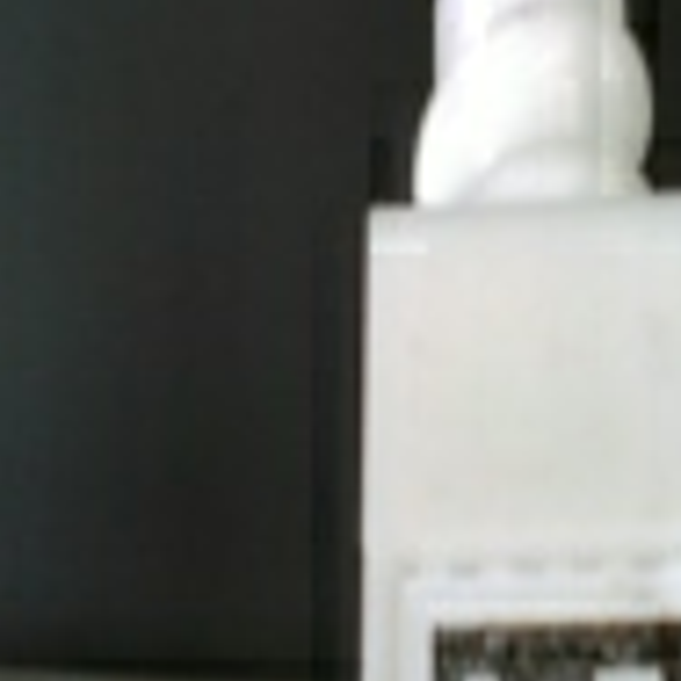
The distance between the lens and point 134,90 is 214 millimetres.
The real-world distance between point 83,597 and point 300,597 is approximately 38 millimetres.
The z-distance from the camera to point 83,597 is 209 millimetres.
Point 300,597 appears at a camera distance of 207 millimetres.
